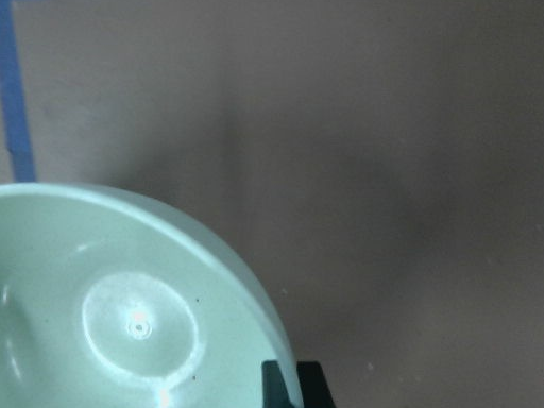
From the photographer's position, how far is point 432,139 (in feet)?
0.62

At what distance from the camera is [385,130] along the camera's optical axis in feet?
0.62

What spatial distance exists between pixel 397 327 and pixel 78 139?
0.15 m

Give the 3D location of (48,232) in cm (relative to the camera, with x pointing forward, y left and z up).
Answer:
(16.9, 7.8, -1.0)

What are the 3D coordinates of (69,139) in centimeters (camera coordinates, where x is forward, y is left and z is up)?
(19.9, 8.2, 2.6)

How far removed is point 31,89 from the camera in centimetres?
19.5

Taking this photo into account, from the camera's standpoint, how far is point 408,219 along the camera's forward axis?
0.645ft

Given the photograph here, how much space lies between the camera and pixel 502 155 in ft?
0.62

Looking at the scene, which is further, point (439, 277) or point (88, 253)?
point (439, 277)

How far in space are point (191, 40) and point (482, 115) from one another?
0.11 m

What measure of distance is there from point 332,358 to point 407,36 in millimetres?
133

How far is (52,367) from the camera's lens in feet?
0.59

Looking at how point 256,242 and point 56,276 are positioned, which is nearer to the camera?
point 56,276

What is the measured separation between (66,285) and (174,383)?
0.06 metres

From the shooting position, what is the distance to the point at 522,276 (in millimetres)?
199

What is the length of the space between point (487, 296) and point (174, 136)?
141mm

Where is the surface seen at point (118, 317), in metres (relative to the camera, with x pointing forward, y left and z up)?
(0.185, 0.058, -0.043)

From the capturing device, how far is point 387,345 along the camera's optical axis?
0.685 feet

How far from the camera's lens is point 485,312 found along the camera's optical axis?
0.20 meters

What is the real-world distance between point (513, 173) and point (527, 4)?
60 millimetres
